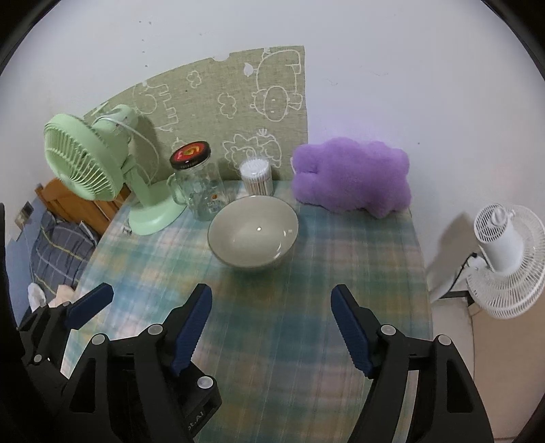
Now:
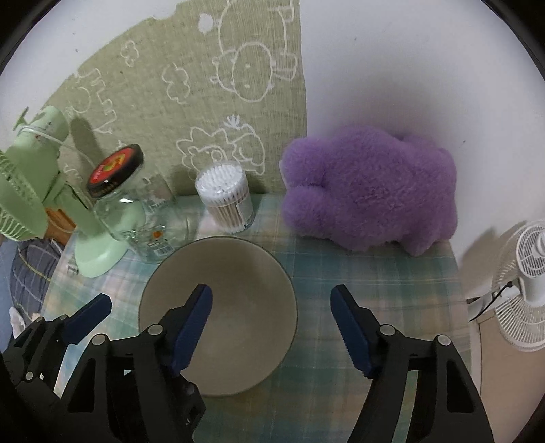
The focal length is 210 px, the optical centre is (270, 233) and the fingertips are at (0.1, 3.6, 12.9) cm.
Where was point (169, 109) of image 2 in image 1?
[221, 120]
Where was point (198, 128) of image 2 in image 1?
[239, 135]
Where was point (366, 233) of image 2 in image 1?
[343, 201]
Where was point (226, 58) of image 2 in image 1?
[260, 93]
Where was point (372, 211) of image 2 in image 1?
[346, 187]
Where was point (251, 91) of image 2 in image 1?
[275, 114]
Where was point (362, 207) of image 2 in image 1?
[340, 185]
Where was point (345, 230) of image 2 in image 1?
[330, 199]
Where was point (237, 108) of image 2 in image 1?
[266, 124]
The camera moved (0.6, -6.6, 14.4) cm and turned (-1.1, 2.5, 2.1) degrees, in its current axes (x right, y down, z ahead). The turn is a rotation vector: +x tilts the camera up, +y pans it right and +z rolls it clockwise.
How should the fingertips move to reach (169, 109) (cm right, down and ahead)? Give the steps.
Same point in image 1: (221, 120)
Lens distortion: too large to triangulate
Depth ~ 20.9 cm
Right of the camera ~ -12.7 cm
Down from the camera ~ -15.7 cm
Offset = (right, down, depth) - fingertips = (-12.7, -15.7, 20.9) - (0.1, 3.6, 12.9) = (-12.8, -19.3, 8.0) cm
Between the fingers? no
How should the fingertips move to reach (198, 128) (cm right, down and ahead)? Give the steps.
Same point in image 1: (239, 135)
Lens distortion: too large to triangulate
Depth ~ 23.3 cm
Right of the camera ~ -9.3 cm
Down from the camera ~ -13.3 cm
Offset = (right, down, depth) - fingertips = (-9.3, -13.3, 23.3) - (0.1, 3.6, 12.9) = (-9.4, -16.9, 10.4) cm
Between the fingers? no
